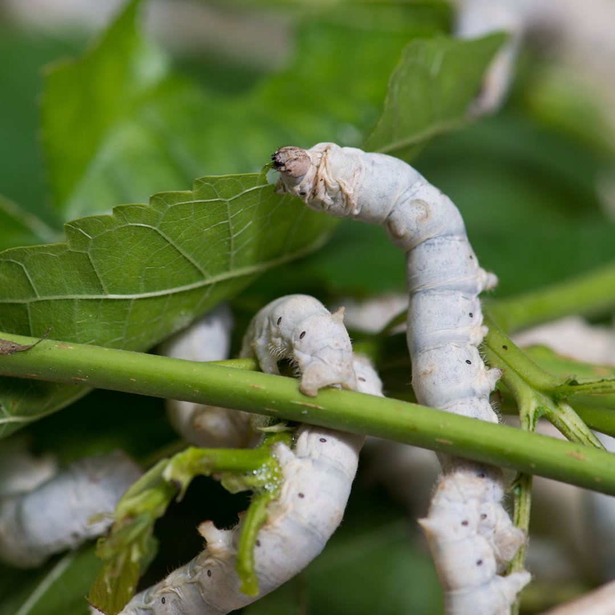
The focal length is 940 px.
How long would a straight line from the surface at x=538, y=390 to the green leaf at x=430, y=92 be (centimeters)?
4.9 cm
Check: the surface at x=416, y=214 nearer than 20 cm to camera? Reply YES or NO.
YES
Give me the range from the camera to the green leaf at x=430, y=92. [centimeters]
13.4 cm
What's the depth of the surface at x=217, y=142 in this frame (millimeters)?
173 mm
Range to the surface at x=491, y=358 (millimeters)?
111 mm
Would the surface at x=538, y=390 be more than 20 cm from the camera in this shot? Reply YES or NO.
NO
